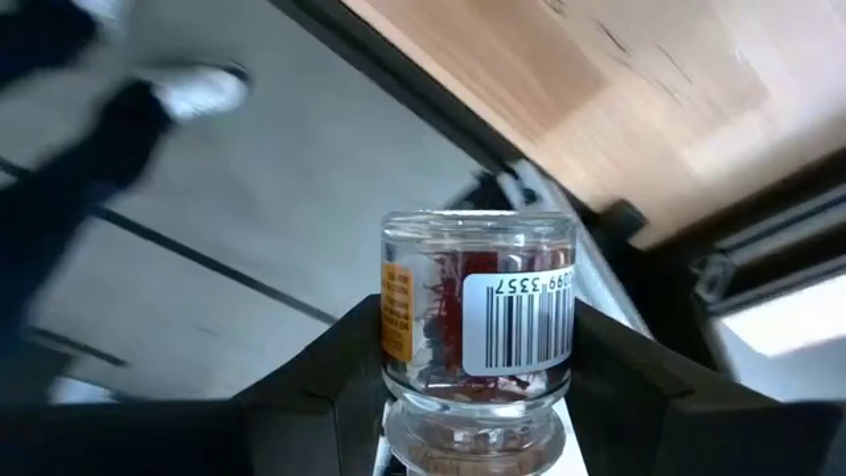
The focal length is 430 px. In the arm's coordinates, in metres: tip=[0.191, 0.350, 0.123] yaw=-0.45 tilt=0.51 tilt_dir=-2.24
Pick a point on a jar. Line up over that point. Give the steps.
Jar: pixel (477, 265)
Where the gripper would land: (490, 63)
Offset right in the image ≈ 0.000 m
Offset up in the image ≈ 0.035 m, after correcting for the viewing angle (in raw pixels, the point is below the landing spot)
Image right, in the arm's axes = (cos(yaw), sin(yaw)) = (cos(-0.45), sin(-0.45)) = (0.900, -0.435)
Image up, in the arm's axes = (-sin(yaw), cos(yaw)) = (0.435, 0.900)
Move = offset right × image right + offset up × image up = 0.000 × (0.900, -0.435) + 0.035 × (0.435, 0.900) = (0.015, 0.032) m
Target = tip + move = (0.191, 0.350) + (0.015, 0.032) = (0.206, 0.382) m
Distance to move = √(0.015² + 0.032²) = 0.035 m
Already lined up (within 0.02 m)? 0.035 ≥ 0.02, so no
